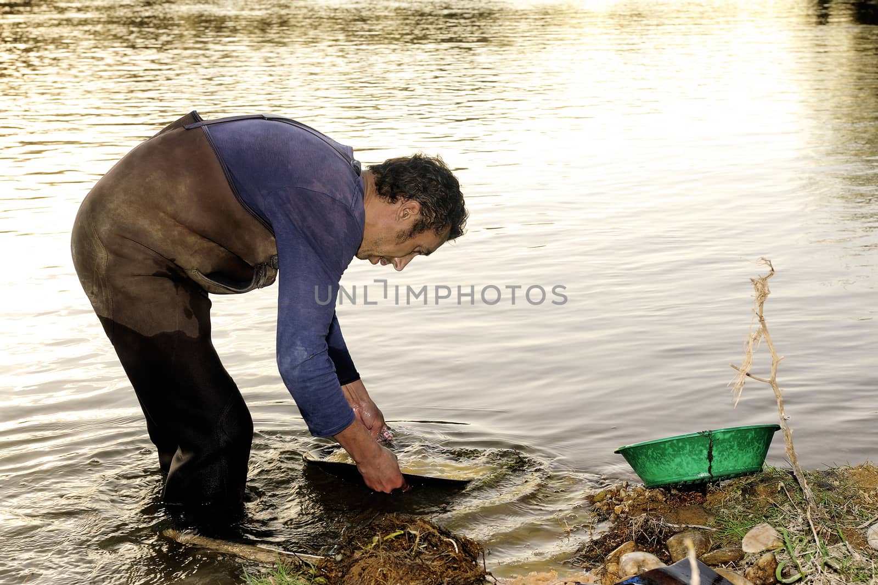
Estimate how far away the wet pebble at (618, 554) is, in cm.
348.4
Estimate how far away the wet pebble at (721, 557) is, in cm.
335.0
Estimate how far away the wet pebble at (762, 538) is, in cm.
333.0
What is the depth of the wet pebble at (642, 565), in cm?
328.7
